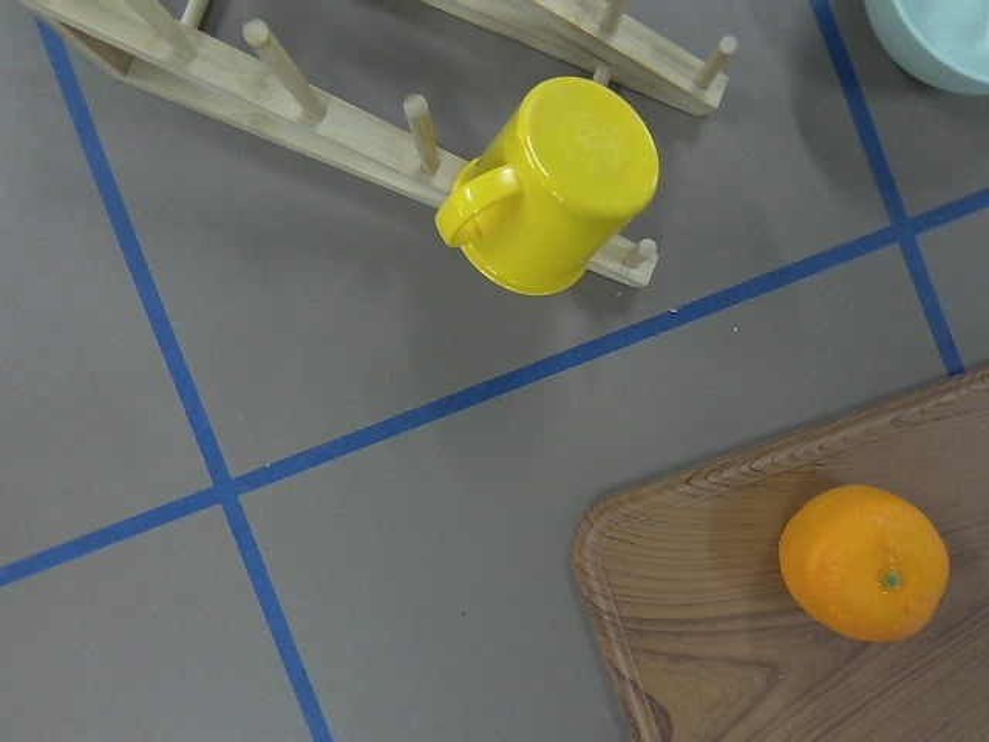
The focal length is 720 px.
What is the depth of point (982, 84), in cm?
34.6
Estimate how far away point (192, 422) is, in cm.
38.9
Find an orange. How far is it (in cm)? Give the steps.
Location: (864, 563)
Endpoints: (827, 626), (900, 498)
Apparent span = sqrt((900 - 827)**2 + (626 - 498)**2) = 147 px
Real span ~ 7.0 cm
Depth = focal length * real span / apparent span = 720 * 7.0 / 147 = 34.3 cm
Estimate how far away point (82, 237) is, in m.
0.387
